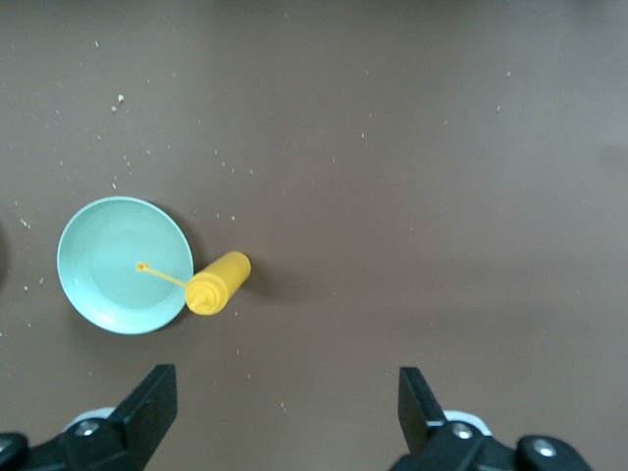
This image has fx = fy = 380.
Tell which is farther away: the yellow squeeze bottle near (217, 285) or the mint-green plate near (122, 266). The mint-green plate
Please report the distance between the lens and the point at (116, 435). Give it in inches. 4.3 in
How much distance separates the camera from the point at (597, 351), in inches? 21.8 in
